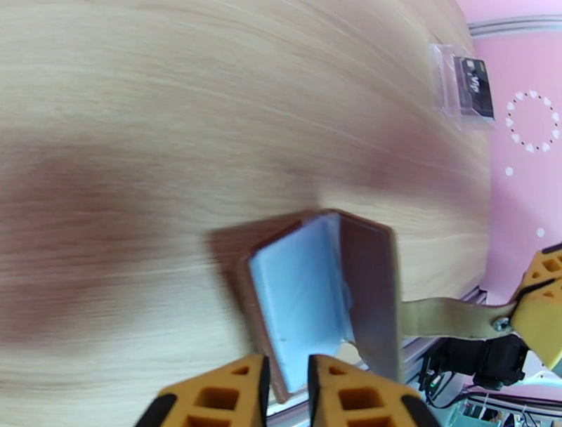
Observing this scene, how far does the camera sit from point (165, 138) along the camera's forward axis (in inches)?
5.00

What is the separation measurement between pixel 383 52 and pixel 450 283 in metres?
0.322

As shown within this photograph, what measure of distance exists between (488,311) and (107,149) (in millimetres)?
186

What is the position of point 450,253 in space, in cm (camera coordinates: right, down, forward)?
(22.8, 4.7, 35.8)

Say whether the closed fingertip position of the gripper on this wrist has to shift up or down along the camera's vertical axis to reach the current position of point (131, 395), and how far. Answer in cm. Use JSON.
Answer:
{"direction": "down", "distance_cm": 4.4}

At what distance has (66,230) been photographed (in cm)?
9.9

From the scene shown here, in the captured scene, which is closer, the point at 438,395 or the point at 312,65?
the point at 312,65

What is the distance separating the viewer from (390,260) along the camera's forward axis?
0.123 meters

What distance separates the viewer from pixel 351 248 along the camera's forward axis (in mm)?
155

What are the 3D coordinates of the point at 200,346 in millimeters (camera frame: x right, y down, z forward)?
(-45, 68, 142)

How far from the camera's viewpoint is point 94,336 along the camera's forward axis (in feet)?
0.349

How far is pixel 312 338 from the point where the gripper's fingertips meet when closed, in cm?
7.4

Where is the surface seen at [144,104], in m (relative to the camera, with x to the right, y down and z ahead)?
(-0.066, -0.053, 0.118)

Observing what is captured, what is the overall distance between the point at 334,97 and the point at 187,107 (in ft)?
0.359

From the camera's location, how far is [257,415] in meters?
0.061

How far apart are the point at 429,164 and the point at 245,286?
0.254 metres

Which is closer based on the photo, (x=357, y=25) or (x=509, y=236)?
(x=357, y=25)

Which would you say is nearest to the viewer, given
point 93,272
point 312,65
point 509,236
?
point 93,272

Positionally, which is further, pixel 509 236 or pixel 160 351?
pixel 509 236

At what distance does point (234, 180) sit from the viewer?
0.152m

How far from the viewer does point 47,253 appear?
93 mm

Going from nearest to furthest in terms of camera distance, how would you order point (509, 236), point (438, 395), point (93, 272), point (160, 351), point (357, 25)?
point (93, 272) < point (160, 351) < point (357, 25) < point (438, 395) < point (509, 236)

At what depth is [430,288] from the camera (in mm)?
319

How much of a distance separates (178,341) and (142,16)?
0.170 m

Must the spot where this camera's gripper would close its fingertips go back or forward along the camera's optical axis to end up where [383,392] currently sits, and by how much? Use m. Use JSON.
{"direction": "back", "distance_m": 0.027}

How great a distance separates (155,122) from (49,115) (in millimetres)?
54

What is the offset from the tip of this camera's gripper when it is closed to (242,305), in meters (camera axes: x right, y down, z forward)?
(-0.026, -0.001, 0.068)
